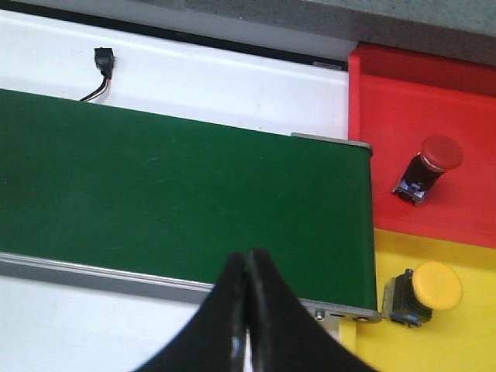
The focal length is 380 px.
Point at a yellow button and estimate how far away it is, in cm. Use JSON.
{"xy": [438, 288], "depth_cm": 29.2}
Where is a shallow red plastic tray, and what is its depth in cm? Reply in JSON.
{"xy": [408, 96], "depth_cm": 49.9}
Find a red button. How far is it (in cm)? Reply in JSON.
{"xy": [442, 151], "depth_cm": 36.0}
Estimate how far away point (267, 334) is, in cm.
7.1
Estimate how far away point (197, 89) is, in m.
0.470
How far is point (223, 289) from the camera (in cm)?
8.8
